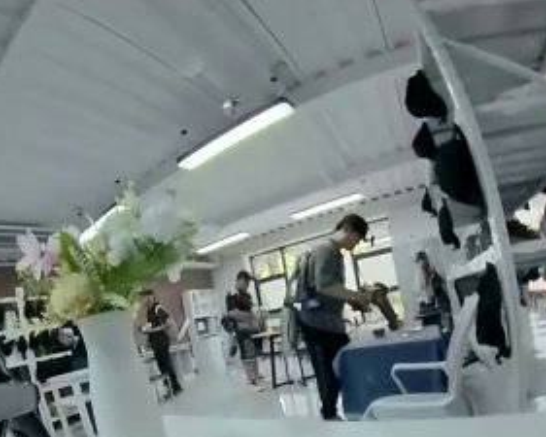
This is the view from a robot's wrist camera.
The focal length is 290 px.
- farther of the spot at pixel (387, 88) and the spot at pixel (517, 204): The spot at pixel (387, 88).
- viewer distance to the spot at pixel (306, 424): 0.40m.
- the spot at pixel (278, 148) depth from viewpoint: 3.74m.
